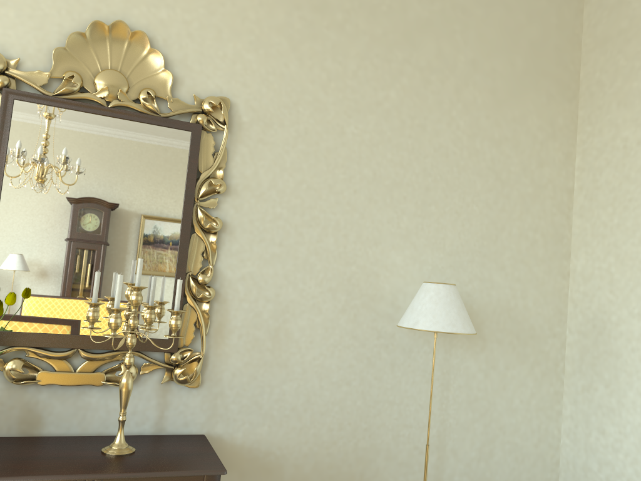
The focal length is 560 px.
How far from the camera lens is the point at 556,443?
3.32 metres

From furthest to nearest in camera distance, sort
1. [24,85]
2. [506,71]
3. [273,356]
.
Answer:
1. [506,71]
2. [273,356]
3. [24,85]

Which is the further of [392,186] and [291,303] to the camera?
[392,186]

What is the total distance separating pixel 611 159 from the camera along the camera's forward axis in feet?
10.6

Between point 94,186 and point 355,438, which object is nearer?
point 94,186

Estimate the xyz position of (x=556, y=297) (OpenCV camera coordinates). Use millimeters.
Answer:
(1431, 344, 3371)

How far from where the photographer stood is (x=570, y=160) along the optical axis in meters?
3.46

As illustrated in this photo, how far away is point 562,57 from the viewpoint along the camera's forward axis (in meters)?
3.47

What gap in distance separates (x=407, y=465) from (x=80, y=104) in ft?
7.83

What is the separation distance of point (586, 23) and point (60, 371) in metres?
3.59

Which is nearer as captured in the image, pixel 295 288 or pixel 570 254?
pixel 295 288

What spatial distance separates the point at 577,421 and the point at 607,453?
243 millimetres

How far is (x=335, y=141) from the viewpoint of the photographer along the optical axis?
9.44ft

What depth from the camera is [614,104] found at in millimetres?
3252

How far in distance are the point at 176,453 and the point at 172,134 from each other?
137cm

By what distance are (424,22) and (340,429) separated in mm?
2246

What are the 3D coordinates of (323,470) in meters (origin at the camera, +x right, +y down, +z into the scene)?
(0.01, 1.15, 2.77)

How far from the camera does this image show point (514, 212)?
10.8 ft

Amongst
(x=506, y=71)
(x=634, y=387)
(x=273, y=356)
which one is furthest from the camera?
(x=506, y=71)

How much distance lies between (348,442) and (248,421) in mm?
550

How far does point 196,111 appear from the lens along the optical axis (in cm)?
258

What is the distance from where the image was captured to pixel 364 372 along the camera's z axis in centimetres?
288

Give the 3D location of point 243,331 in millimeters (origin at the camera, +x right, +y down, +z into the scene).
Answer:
(-370, 436, 2656)
